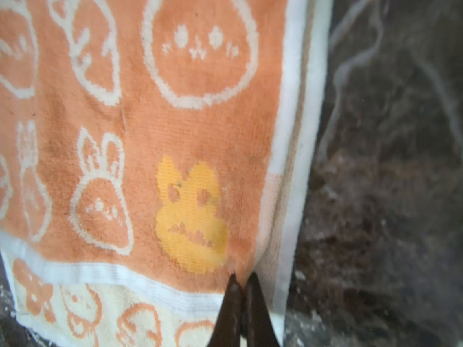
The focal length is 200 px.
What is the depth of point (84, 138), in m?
0.105
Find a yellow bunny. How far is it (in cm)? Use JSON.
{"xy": [192, 234], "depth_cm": 9.7}
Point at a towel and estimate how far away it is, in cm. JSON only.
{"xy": [143, 112], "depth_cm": 9.0}
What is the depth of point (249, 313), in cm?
6.8
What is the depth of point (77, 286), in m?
0.141
